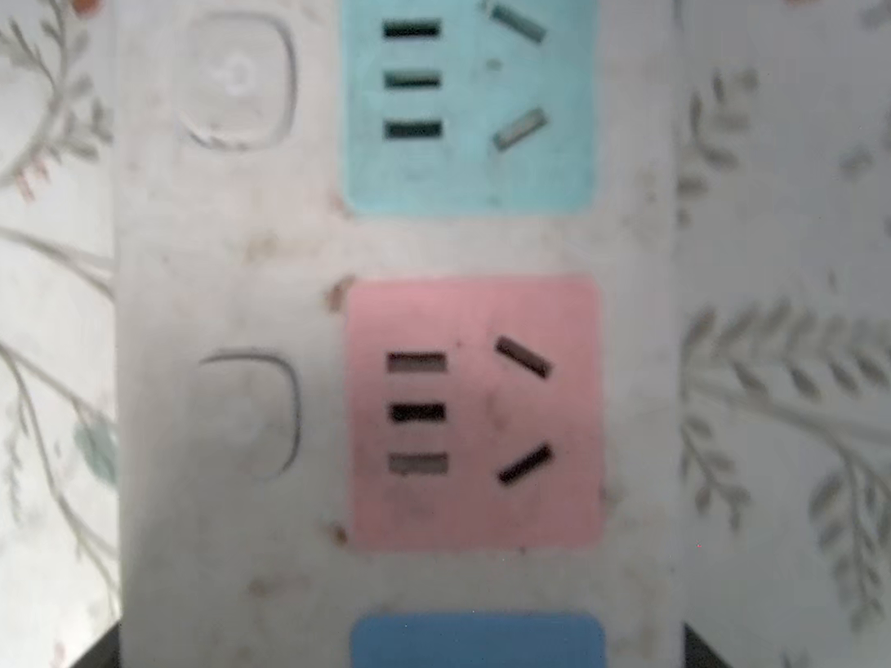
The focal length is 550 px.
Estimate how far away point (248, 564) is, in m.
0.070
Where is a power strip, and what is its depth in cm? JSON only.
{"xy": [398, 376], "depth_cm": 7.1}
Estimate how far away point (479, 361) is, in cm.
7.1
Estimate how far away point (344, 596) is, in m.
0.070
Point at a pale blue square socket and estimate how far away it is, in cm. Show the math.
Position in the image: (469, 23)
Opposite edges: (343, 80), (593, 78)
Span in pixels = sqrt((593 - 343)^2 + (80 - 78)^2) = 250 px
True span: about 3.3 cm
Depth = focal length * true span / span in pixels = 550 * 3.3 / 250 = 7.3 cm
